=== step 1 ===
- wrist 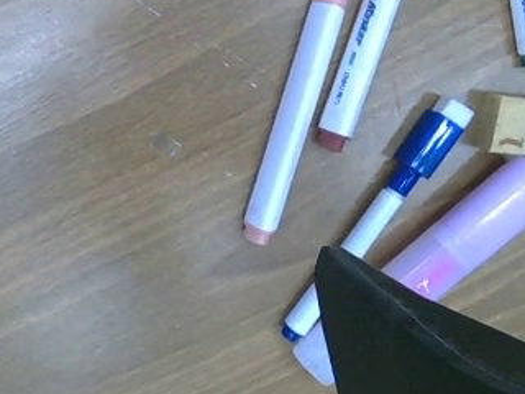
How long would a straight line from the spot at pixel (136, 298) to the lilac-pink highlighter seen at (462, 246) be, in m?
0.128
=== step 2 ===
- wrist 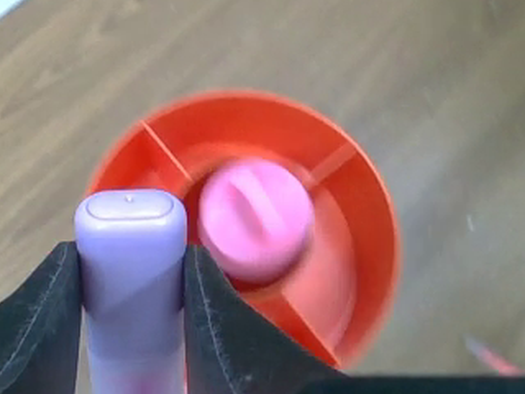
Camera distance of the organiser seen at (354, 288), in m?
0.339
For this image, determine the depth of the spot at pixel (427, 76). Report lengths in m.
0.440
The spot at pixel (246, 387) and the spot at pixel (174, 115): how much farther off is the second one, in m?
0.252
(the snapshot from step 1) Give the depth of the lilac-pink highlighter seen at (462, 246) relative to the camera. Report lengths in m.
0.259
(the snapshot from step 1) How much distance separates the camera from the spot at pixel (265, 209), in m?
0.251
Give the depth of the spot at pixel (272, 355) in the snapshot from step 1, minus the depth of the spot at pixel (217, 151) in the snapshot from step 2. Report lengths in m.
-0.069
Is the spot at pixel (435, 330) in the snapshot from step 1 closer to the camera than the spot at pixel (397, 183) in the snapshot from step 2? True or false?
true
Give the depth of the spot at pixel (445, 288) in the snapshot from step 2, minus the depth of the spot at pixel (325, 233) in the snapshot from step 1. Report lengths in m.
0.132
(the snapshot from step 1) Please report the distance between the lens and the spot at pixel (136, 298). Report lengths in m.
0.258
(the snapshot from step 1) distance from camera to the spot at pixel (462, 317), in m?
0.105
